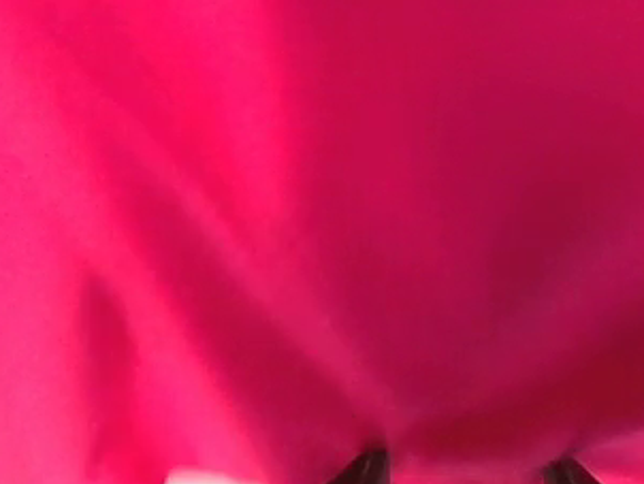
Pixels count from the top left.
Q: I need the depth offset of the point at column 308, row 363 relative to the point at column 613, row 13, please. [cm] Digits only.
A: 4.8
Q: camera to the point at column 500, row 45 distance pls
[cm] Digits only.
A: 10.0
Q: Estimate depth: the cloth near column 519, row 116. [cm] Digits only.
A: 10.4
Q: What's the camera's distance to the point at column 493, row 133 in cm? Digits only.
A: 10.7
